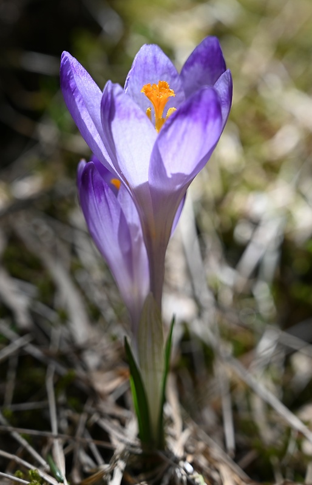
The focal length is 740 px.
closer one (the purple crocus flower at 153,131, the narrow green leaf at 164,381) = purple crocus flower
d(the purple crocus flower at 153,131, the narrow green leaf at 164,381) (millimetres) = 76
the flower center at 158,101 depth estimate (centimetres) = 20
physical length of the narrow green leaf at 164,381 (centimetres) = 4
